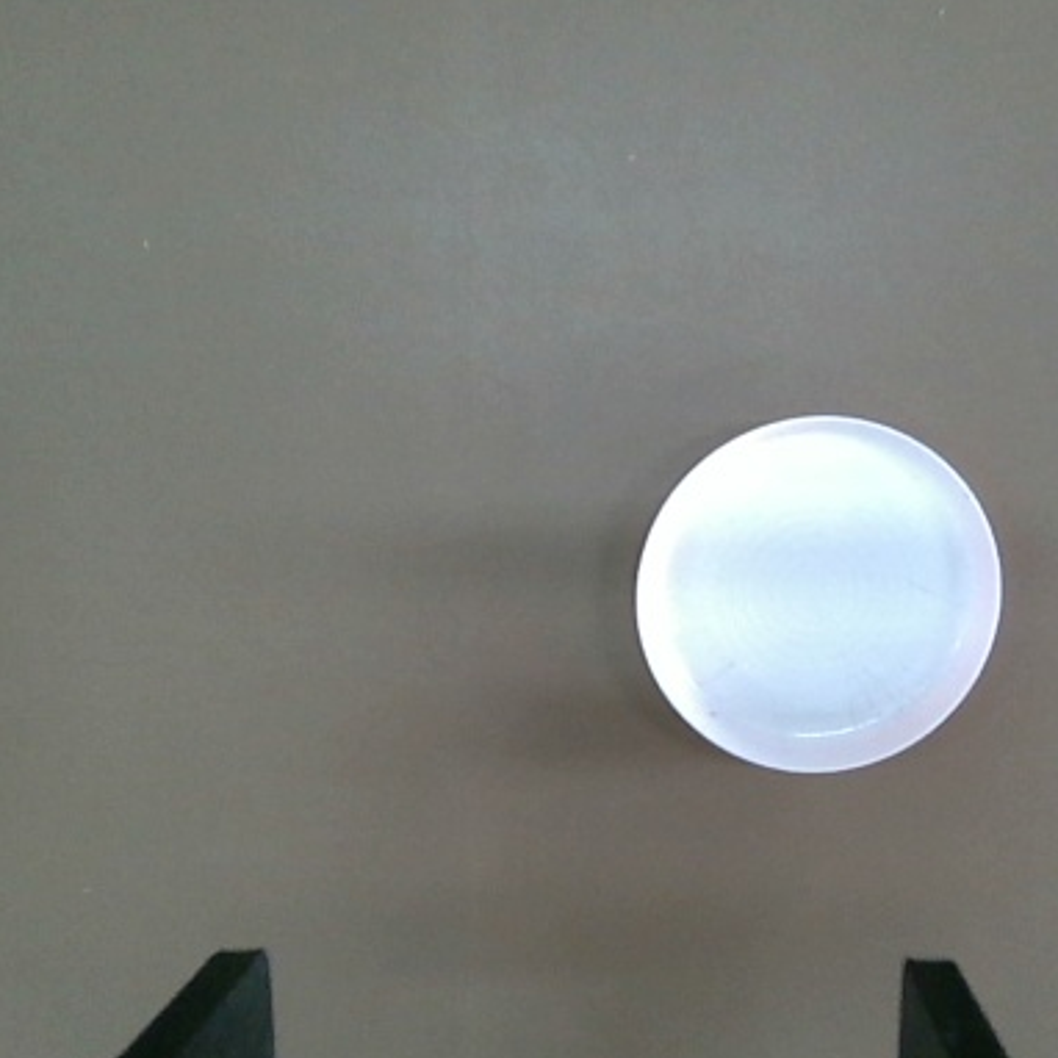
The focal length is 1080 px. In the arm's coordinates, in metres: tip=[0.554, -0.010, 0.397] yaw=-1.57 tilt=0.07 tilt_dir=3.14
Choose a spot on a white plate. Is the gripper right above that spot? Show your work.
White plate: at (815, 588)
Going straight down, the gripper lands at: (637, 572)
Offset right in the picture ≈ 0.092 m
Offset up in the picture ≈ -0.011 m
Picture right, in the arm's axes = (cos(yaw), sin(yaw)) = (cos(-1.57), sin(-1.57)) = (0.001, -1.000)
Picture up, in the arm's axes = (-sin(yaw), cos(yaw)) = (1.000, 0.001)
Move = offset right × picture right + offset up × picture up = 0.092 × (0.001, -1.000) + (-0.011) × (1.000, 0.001) = (-0.011, -0.092) m
New position = tip + move = (0.554, -0.010) + (-0.011, -0.092) = (0.543, -0.102) m
Length of the move = √((-0.011)² + (-0.092)²) = 0.093 m
Lined up (within 0.02 m)? 0.093 ≥ 0.02, so no
